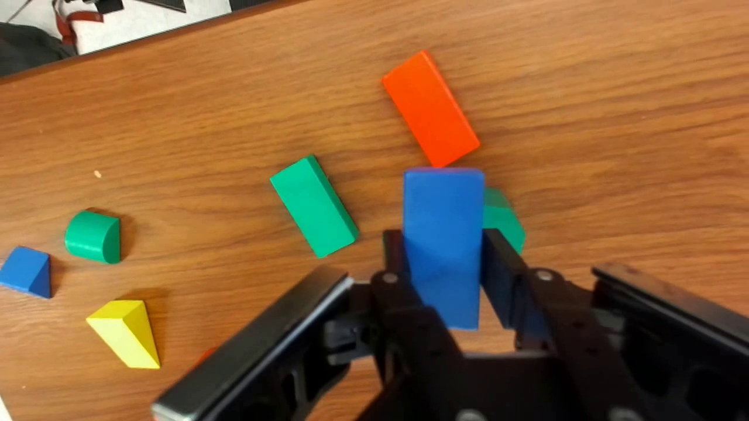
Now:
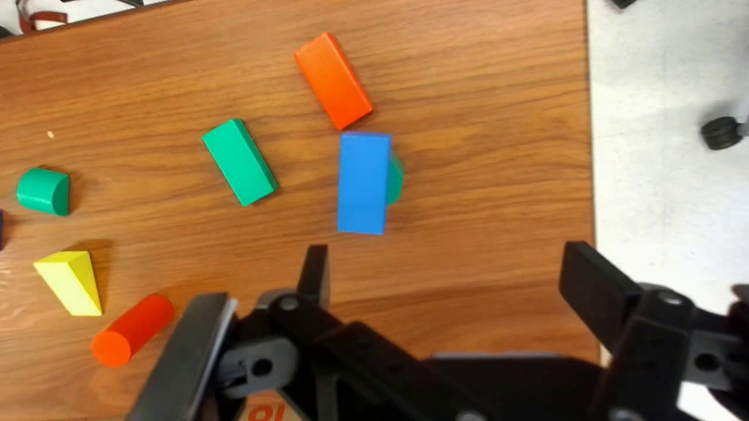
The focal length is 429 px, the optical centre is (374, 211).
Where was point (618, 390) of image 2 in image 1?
on the gripper
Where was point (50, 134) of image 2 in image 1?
[97, 174]
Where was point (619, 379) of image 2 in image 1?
on the gripper
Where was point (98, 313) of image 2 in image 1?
[156, 366]
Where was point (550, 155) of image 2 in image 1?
[711, 196]
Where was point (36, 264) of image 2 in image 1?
[89, 319]
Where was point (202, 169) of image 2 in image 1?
[269, 213]
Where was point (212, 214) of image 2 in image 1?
[280, 263]
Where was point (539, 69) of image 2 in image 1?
[704, 87]
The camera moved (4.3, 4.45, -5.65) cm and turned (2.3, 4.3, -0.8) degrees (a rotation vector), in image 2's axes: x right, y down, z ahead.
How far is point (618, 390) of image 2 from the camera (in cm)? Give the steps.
Same point in image 1: it moves with the camera, so can't triangulate
Estimated depth ≈ 7.6 cm
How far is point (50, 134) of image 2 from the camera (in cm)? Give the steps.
Same point in image 1: (97, 174)
Lens distortion: small
With the camera's turn undone = (97, 174) rotated by (-2.3, -4.3, 0.8) degrees = (50, 185)
Shift in y = 185 - 134 = 51 px
Pixels from centre = 185 - 211 = -26 px
Depth = (focal length * move down - pixels from centre * move ahead) / shift = (429 * 4.45 - (-26) * (-5.65)) / 51 = (1909.05 - 146.9) / 51 = 1762.15 / 51 = 34.6 cm
